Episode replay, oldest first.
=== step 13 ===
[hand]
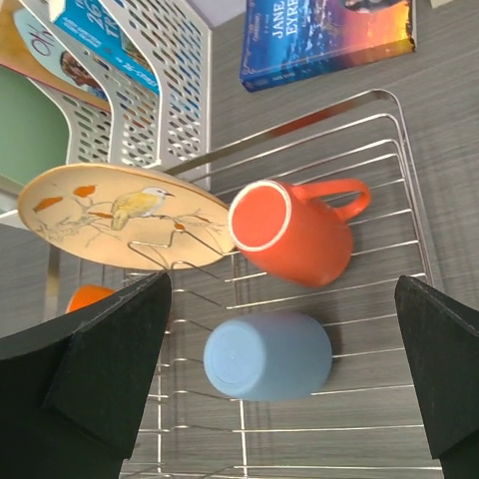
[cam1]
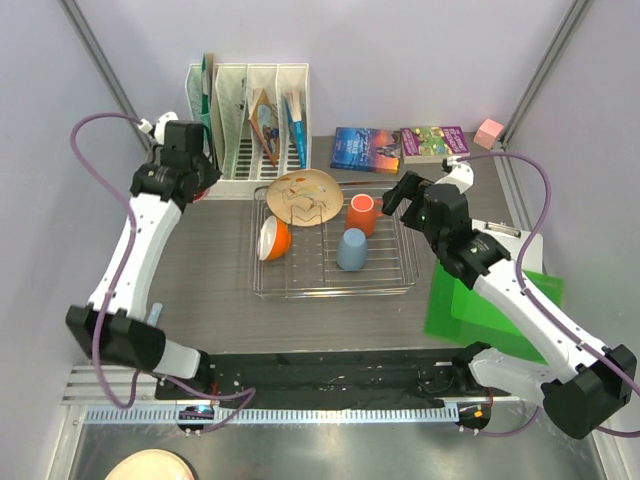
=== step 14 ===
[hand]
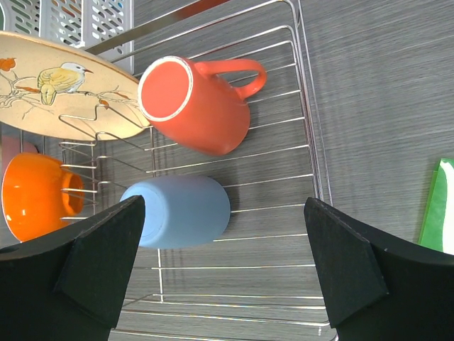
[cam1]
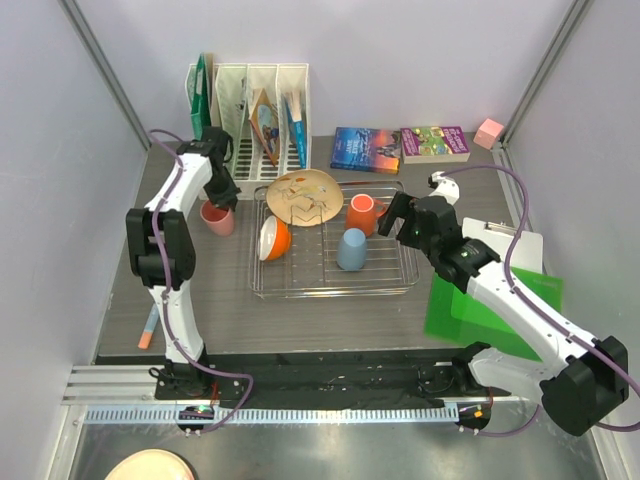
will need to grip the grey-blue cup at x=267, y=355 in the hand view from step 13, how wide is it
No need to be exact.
6 cm

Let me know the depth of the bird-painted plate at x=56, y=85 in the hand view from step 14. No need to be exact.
28 cm

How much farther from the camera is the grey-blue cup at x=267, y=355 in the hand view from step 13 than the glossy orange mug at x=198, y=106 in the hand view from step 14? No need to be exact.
4 cm

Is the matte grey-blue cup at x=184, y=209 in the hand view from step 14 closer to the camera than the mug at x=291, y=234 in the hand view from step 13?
yes

